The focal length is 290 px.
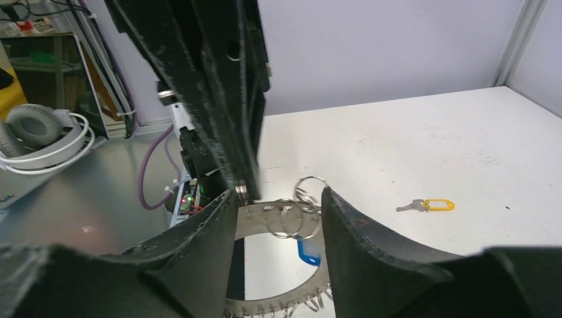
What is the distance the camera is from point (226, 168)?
15.7cm

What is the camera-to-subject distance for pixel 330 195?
5.14 inches

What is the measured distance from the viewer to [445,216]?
1.478 ft

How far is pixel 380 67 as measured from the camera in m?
0.742

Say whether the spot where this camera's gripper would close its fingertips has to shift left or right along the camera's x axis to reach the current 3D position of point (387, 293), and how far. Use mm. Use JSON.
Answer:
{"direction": "right", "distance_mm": 22}

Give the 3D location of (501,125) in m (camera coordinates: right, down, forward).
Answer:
(0.479, -0.078, 0.618)

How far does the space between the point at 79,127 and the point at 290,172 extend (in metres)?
0.501

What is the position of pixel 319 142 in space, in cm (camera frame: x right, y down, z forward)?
(8.4, -4.3, 63.3)

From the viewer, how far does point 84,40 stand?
0.612 meters

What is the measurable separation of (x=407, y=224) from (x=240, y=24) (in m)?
0.410

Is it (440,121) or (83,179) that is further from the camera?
(440,121)

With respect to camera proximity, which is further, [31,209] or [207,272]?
[31,209]

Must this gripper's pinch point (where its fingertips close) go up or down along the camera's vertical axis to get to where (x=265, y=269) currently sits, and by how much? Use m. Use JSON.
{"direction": "down", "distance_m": 0.138}

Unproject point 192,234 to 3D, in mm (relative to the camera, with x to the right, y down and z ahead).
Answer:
(-27, 22, 86)

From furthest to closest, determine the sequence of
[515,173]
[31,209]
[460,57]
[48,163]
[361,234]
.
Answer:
1. [460,57]
2. [48,163]
3. [31,209]
4. [515,173]
5. [361,234]

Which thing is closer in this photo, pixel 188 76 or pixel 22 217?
pixel 188 76

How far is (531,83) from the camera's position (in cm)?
70.1

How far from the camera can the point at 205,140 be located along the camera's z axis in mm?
154

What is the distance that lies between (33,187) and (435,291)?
75.1cm

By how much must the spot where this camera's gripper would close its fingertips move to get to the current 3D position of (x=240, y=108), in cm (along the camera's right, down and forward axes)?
(-2.1, -4.6, 0.2)

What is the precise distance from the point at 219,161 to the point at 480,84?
89.5cm

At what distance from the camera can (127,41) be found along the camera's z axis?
63.9 cm

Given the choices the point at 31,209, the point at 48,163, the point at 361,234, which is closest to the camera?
the point at 361,234

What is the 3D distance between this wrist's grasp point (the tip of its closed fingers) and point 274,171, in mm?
420

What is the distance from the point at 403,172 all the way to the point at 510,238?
0.185 metres

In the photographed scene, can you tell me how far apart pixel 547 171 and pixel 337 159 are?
0.368 m

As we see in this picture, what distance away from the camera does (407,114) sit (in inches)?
26.96
